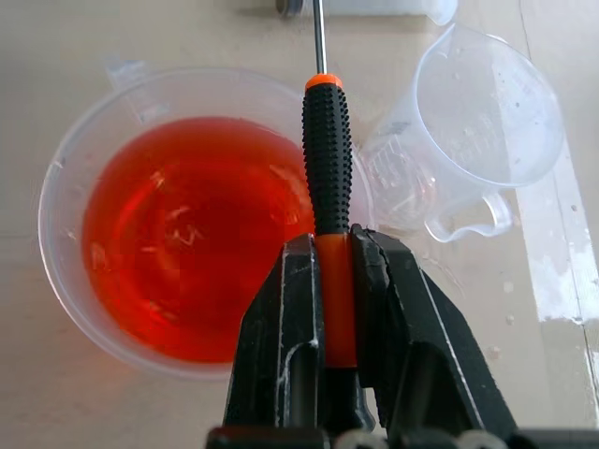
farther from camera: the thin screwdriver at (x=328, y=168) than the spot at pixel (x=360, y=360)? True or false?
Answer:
True
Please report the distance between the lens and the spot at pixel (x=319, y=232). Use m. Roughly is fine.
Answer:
0.09m
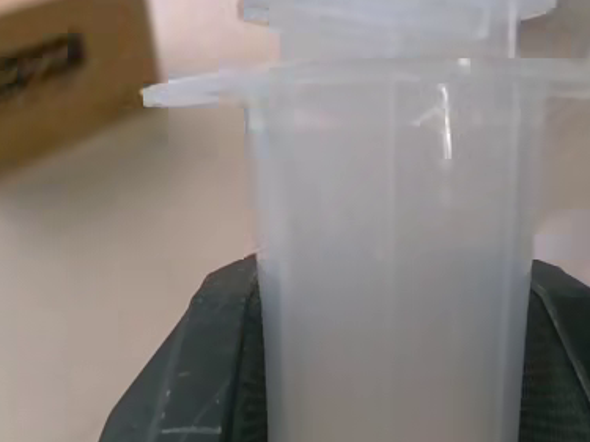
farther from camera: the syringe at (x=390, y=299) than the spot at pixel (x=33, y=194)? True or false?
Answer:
False
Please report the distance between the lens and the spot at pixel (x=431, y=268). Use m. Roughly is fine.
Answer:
0.07m
